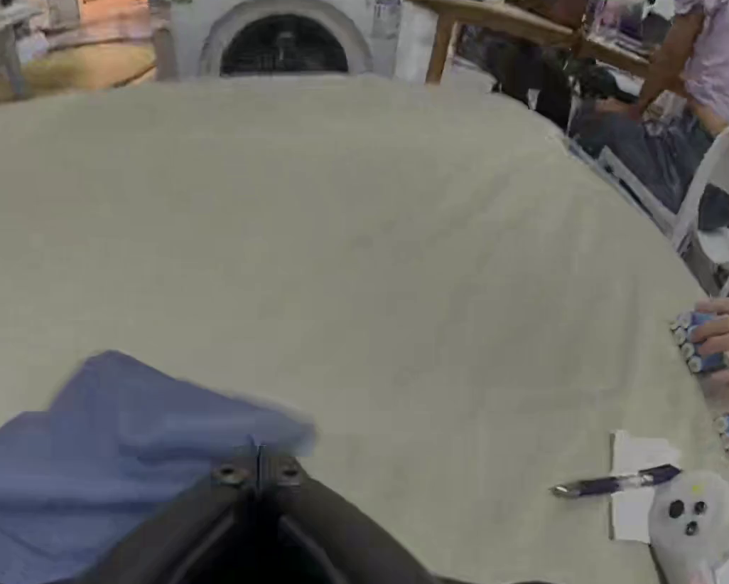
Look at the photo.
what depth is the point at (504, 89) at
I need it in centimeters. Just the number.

163.6

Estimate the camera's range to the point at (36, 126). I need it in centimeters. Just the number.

47.6

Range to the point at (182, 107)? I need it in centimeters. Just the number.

55.2

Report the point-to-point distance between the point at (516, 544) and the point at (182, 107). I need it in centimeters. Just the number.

68.0

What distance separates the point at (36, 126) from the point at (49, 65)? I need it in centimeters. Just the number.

119.7

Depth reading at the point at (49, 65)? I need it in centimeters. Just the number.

113.8

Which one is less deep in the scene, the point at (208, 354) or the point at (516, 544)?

point at (516, 544)

